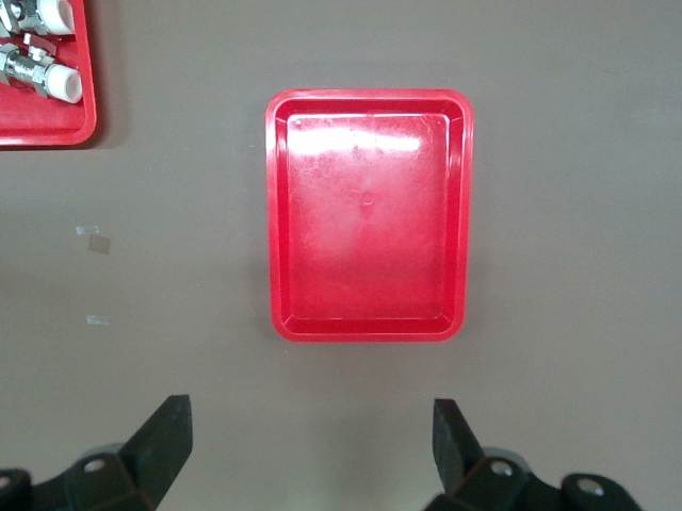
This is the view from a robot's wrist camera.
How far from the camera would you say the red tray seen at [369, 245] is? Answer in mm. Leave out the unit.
575
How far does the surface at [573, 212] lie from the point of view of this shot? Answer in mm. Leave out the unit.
568
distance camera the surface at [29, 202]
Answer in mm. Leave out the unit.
567
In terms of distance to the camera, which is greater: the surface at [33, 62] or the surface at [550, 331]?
surface at [550, 331]
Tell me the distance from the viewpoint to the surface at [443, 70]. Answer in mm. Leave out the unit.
537
